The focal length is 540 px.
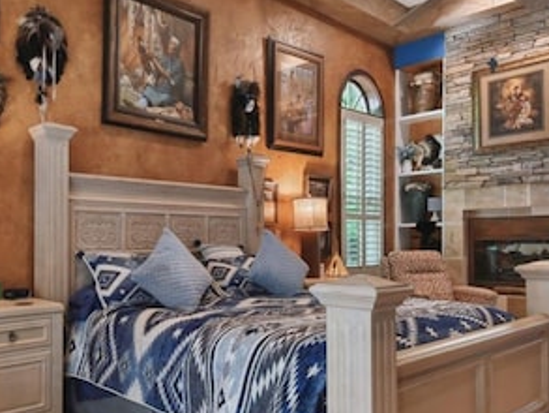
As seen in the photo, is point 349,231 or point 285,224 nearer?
point 285,224

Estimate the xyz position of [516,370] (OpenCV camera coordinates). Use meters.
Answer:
(1.19, 0.85, 3.10)

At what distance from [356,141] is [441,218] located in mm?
1380

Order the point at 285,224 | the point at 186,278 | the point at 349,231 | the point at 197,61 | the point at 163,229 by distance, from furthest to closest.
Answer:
the point at 349,231 > the point at 285,224 > the point at 197,61 > the point at 163,229 > the point at 186,278

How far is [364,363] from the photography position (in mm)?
1882

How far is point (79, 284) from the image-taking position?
3.38 meters

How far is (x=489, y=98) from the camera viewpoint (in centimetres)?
653

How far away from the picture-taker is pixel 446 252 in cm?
671

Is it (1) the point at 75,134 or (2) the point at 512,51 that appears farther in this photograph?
(2) the point at 512,51

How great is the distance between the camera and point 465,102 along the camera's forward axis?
673 cm

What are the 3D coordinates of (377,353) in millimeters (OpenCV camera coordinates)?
(321, 491, 1903)

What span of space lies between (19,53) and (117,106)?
816 mm

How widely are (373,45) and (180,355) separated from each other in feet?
17.8

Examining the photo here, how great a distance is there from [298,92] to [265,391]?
408cm

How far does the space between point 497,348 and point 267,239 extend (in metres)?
1.59

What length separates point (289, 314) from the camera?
2.89 m

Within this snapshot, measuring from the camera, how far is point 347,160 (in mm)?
6430

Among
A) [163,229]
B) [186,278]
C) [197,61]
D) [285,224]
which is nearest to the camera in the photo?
[186,278]

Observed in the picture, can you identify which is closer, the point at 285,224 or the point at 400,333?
the point at 400,333

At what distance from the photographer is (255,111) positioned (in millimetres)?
5009

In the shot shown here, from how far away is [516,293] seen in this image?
20.8 ft

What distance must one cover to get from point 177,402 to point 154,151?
91.4 inches

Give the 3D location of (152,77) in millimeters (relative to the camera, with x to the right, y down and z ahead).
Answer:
(-971, -1012, 4209)
